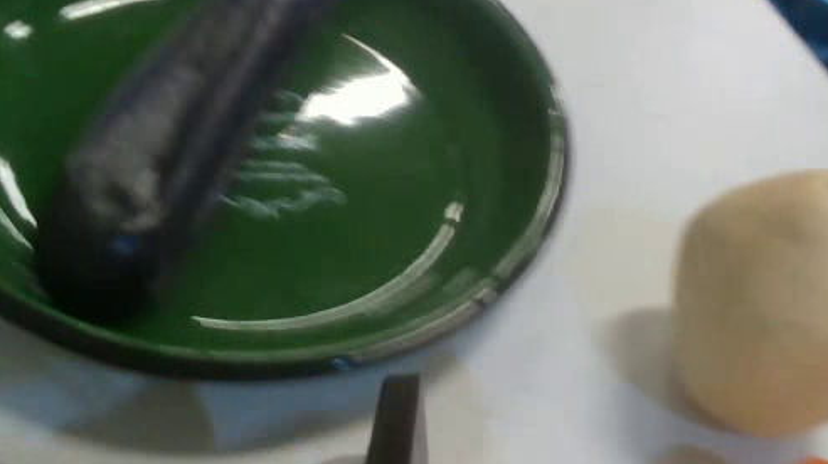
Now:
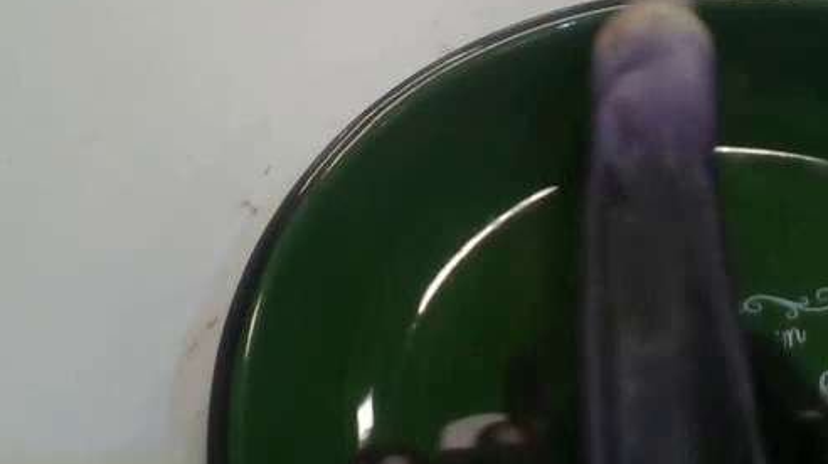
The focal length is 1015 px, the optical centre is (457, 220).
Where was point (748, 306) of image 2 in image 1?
[279, 95]
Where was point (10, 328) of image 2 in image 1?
out of view
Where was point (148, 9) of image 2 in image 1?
out of view
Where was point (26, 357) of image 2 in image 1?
out of view
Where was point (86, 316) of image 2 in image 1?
out of view
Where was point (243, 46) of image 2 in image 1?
out of view
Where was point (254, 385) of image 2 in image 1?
out of view
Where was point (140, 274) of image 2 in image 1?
out of view
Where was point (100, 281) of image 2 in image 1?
out of view
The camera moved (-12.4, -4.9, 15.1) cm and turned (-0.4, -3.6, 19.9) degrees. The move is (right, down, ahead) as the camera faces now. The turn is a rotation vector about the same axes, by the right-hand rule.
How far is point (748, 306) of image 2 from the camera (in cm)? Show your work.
Match in image 1: (279, 95)
Lens distortion: small
With the camera's turn undone = (279, 95) rotated by (0.4, 3.6, -19.9) degrees = (310, 146)
Parallax in x = 310 - 748 = -438 px
Pixels from centre = 310 - 457 = -147 px
Depth = (focal length * move right - pixels from centre * move ahead) / parallax = (1015 * (-12.4) - (-147) * 15.1) / (-438) = (-12586 - (-2219.7)) / (-438) = -10366.3 / (-438) = 23.7 cm
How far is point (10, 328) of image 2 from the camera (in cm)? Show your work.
Match in image 1: out of view, so can't triangulate
Depth ≈ 24.8 cm
